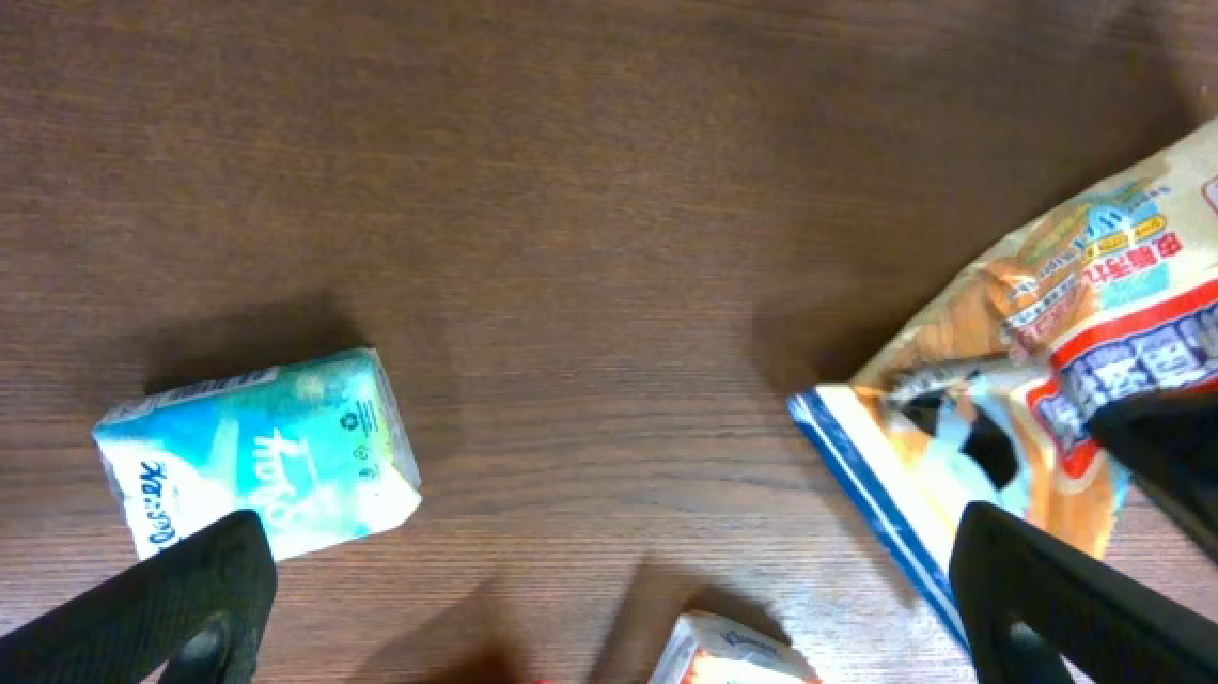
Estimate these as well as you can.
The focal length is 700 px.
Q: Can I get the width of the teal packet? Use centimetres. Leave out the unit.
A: 5.3
